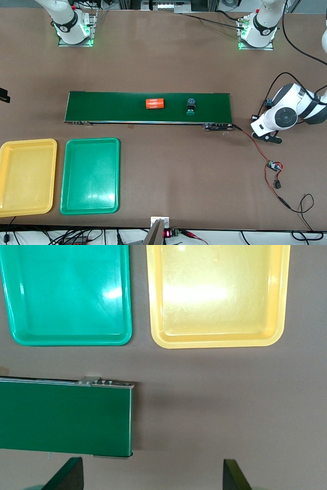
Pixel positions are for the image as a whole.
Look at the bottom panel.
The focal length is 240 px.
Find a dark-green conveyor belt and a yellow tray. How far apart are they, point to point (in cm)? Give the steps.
Dark-green conveyor belt: pixel (47, 414), depth ≈ 48.2 cm
Yellow tray: pixel (219, 284), depth ≈ 47.9 cm
Difference in the image plane ≈ 43.7 cm
Depth difference = 48.2 − 47.9 = 0.3 cm
Straight-line distance = √(difference in the image plane² + depth difference²) = √(43.7² + 0.3²) = 43.7 cm
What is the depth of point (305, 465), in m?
0.574
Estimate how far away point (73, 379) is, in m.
0.535
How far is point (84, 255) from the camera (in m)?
0.473
